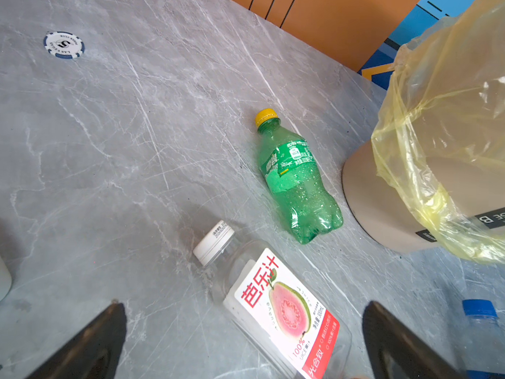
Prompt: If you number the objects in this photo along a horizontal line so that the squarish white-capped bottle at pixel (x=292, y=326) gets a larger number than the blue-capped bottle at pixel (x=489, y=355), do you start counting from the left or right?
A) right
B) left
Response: A

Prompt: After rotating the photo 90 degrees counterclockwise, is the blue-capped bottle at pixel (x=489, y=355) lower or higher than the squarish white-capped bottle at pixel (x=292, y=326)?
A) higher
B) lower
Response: A

